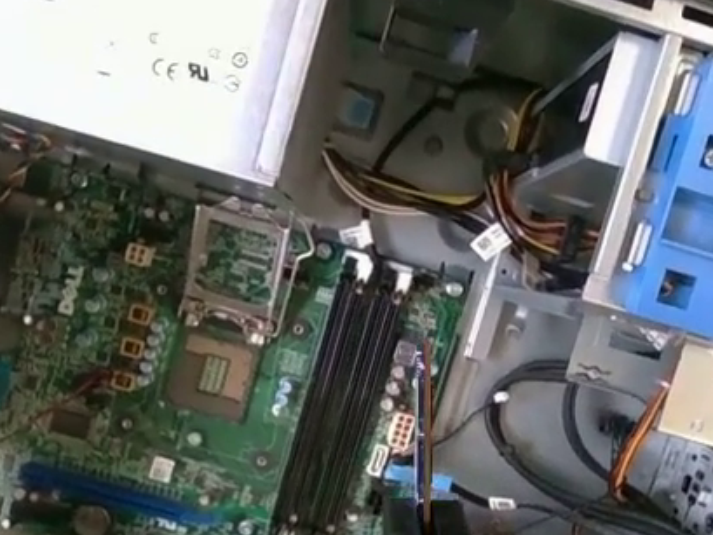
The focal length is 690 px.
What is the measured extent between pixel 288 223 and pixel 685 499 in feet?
0.863

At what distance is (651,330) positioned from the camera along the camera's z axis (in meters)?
0.256

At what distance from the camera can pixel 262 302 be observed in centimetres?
36.2

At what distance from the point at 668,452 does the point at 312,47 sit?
30.6 cm

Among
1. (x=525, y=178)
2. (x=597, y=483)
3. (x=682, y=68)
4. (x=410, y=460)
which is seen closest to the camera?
(x=682, y=68)

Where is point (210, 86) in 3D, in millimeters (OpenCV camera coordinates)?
(-46, -57, 224)

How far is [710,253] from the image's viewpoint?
21.9cm

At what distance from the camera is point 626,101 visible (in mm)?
222

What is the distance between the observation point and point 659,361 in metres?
0.324

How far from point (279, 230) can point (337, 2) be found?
0.125 meters

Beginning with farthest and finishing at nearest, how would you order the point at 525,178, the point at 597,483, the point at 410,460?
the point at 597,483 → the point at 410,460 → the point at 525,178

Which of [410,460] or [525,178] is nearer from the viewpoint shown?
[525,178]

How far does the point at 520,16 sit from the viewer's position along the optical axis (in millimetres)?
249

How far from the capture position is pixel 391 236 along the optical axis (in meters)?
0.375

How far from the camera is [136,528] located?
0.369m

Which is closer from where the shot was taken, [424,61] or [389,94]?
[424,61]

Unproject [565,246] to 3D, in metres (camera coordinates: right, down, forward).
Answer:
(0.104, -0.010, 0.340)

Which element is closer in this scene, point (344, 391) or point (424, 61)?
point (424, 61)

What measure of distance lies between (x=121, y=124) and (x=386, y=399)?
0.196 metres

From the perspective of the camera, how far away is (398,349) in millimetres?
359

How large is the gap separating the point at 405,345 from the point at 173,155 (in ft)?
0.578

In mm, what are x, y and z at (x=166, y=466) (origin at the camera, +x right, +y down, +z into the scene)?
(-103, 108, 368)

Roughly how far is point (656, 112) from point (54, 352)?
0.310m
